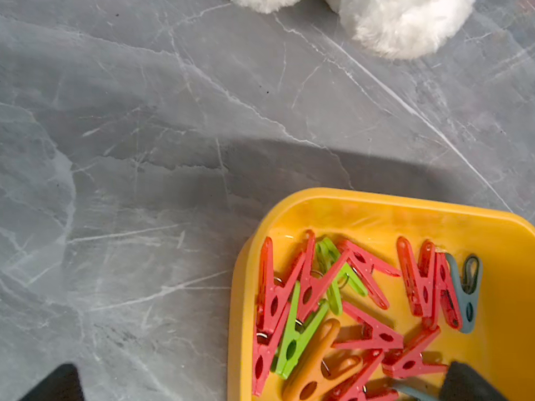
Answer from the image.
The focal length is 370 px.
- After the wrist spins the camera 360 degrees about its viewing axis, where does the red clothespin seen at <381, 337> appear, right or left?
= right
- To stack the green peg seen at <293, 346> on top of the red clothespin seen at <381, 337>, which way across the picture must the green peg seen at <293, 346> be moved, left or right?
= right
